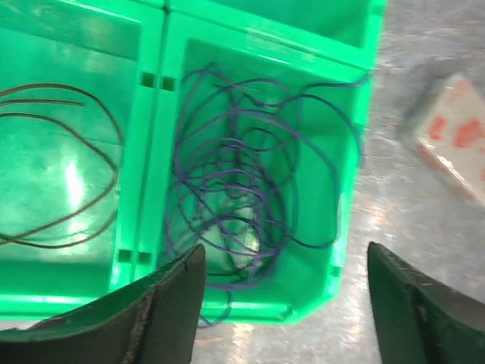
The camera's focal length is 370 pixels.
The green tray seen at column 326, row 17 moves left: farther from gripper? Write 1 for yes and 0 for no.
0
Does the distance from the fingertips to the green plastic divided bin seen at column 94, row 42, in a straight line, come to more than 0.07 m? Write 1 for yes and 0 for no.
1
